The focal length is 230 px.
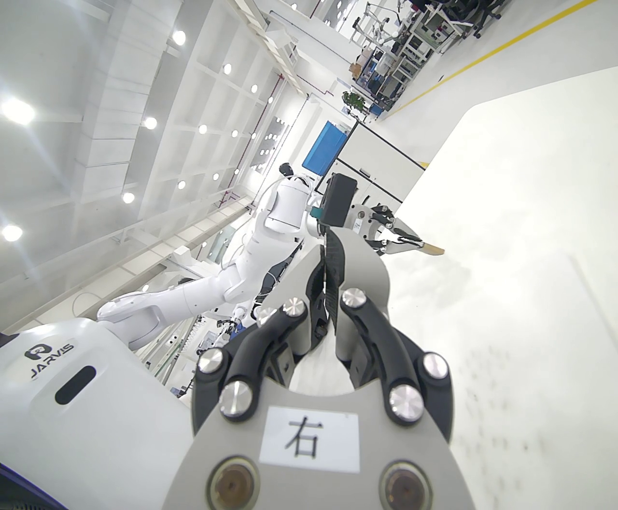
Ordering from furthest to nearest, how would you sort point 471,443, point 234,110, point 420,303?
1. point 234,110
2. point 420,303
3. point 471,443

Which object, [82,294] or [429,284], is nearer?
[429,284]

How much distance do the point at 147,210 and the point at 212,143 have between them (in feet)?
7.183

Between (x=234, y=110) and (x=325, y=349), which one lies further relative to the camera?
(x=234, y=110)

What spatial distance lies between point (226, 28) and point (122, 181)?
3384 mm

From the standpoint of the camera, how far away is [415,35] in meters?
4.246

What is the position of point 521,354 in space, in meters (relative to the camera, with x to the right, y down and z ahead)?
(0.189, 0.107, 0.205)

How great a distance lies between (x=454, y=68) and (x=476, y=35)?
18.63 inches

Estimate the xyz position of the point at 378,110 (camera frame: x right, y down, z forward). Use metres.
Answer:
(1.631, -3.491, 6.155)

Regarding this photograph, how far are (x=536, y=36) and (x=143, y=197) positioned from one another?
5.819 m

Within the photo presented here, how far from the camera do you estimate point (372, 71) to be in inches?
217.86

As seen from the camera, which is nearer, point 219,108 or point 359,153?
point 359,153

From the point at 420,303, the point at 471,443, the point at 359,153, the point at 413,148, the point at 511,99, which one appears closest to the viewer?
the point at 471,443

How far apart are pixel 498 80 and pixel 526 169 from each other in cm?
250.7

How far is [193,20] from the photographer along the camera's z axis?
3.355m

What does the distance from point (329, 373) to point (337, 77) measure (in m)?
6.721

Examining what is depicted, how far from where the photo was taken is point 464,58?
3.152 meters

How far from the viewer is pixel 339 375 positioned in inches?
19.83

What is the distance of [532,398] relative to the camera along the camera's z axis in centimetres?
17.8

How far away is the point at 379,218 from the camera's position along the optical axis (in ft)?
1.164

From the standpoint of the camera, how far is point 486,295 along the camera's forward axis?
0.273 metres

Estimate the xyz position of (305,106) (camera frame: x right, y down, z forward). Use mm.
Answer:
(-354, -3831, 6473)

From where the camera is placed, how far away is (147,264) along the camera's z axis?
451.3cm
